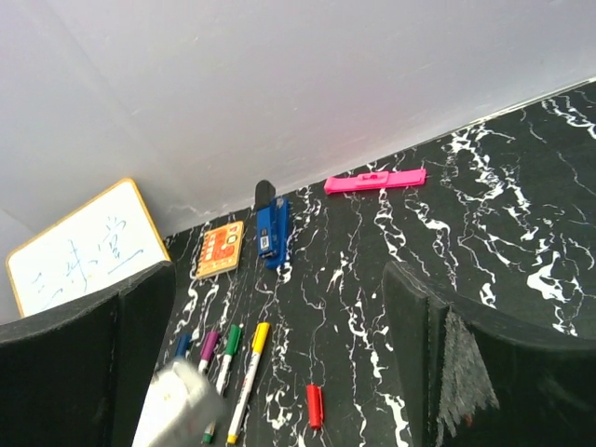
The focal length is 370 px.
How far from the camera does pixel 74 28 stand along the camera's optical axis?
0.514 m

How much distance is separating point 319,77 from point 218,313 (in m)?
0.379

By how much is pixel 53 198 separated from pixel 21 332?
0.805 m

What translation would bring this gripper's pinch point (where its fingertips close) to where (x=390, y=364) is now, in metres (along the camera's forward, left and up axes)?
(0.223, -0.102, -0.124)

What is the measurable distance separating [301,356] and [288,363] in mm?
18

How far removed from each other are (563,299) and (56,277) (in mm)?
769

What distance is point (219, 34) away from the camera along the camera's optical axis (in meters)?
0.510

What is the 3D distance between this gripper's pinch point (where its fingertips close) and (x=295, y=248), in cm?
40.5

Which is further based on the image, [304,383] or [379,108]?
[379,108]

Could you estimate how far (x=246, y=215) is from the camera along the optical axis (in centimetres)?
67.6

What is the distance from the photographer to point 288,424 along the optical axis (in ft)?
1.247

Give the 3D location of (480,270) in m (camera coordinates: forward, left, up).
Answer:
(0.394, -0.197, -0.047)

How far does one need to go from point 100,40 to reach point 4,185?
404 mm

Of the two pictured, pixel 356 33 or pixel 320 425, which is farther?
pixel 356 33

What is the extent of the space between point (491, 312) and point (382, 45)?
19.79 inches

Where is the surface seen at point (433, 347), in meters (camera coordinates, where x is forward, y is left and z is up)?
(0.097, -0.036, -0.032)

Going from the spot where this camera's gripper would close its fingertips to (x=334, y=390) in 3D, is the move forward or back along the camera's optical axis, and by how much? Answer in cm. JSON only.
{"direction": "forward", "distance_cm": 23.2}

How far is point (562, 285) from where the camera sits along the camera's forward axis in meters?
0.346

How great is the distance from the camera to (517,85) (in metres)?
0.532

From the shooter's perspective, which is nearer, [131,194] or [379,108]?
[379,108]

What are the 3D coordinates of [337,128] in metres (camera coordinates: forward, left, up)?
(0.597, -0.063, 0.160)

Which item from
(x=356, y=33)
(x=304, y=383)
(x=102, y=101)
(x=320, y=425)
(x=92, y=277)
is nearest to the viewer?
(x=320, y=425)

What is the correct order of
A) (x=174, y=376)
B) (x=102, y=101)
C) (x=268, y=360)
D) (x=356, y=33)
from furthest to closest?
(x=102, y=101) → (x=356, y=33) → (x=268, y=360) → (x=174, y=376)

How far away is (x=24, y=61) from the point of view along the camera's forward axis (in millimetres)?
550

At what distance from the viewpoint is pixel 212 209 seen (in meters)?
0.731

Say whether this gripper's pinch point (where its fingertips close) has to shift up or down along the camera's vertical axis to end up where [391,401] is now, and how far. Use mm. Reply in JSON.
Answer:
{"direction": "down", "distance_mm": 151}

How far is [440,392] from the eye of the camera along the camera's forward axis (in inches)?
3.65
